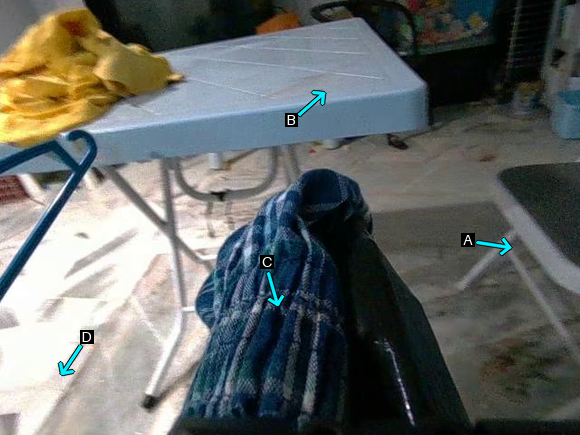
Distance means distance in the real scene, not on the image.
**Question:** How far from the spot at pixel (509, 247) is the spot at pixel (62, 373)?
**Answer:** Roughly 1265 millimetres

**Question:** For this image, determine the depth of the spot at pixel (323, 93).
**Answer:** Roughly 382 millimetres

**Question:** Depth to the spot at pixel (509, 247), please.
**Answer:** Roughly 907 millimetres

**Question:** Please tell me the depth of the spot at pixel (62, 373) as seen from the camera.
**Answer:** Roughly 1059 millimetres

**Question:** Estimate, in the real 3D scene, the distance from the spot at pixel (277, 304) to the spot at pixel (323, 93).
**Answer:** Roughly 348 millimetres

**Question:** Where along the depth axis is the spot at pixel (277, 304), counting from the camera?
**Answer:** Roughly 65 millimetres

